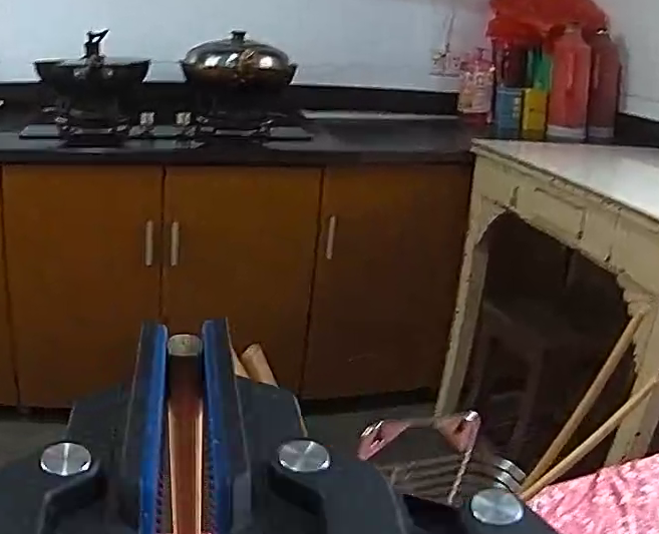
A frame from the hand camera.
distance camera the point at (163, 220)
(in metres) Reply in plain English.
I'd estimate 1.37 m.
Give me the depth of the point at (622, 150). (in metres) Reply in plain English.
About 1.56 m.
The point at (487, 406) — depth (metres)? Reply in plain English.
About 1.56 m.
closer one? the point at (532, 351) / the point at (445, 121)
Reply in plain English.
That would be the point at (532, 351).
